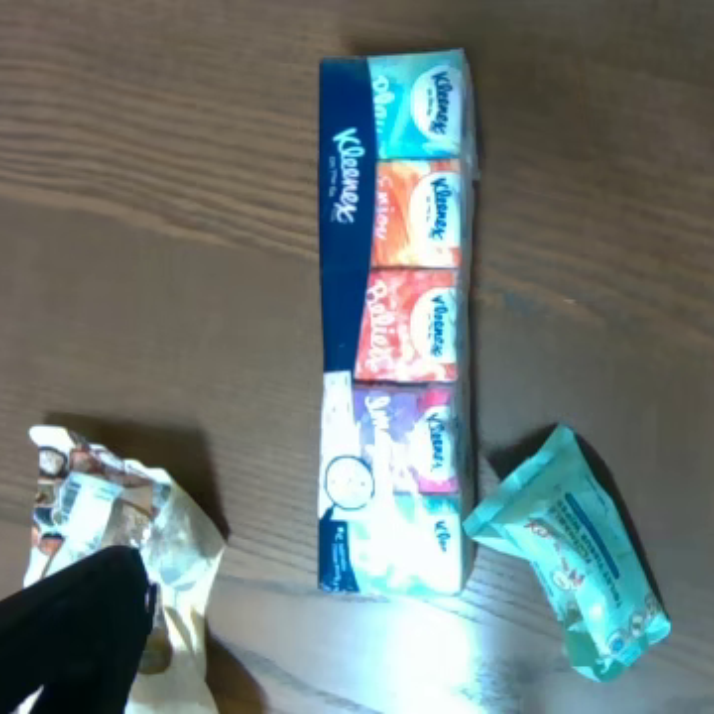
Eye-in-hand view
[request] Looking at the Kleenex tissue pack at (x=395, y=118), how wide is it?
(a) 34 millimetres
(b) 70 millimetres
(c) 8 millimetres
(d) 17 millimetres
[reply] (b) 70 millimetres
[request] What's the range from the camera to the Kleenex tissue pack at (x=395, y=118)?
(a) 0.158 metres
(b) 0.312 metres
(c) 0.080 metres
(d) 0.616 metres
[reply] (b) 0.312 metres
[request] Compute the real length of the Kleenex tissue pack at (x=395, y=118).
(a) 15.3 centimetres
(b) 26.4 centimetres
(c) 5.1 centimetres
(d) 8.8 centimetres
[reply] (b) 26.4 centimetres
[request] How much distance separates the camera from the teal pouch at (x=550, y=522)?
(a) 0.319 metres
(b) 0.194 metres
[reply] (a) 0.319 metres
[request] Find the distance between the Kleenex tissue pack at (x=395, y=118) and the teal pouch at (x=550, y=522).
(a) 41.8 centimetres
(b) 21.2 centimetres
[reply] (b) 21.2 centimetres
